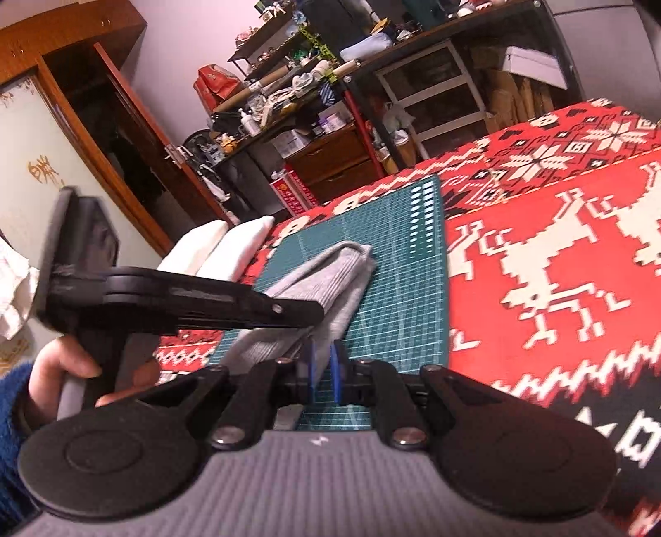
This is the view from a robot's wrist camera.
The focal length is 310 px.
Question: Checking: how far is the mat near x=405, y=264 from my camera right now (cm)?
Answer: About 30.0 centimeters from the camera.

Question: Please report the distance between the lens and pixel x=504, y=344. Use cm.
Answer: 17.0 centimeters from the camera.

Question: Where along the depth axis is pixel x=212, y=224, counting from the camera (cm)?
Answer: Roughly 70.7 centimeters from the viewpoint.

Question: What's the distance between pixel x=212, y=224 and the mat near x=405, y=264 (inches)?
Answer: Approximately 21.5 inches.

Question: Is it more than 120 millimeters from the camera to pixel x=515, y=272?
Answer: yes

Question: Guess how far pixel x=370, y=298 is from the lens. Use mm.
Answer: I'd say 292 millimeters.

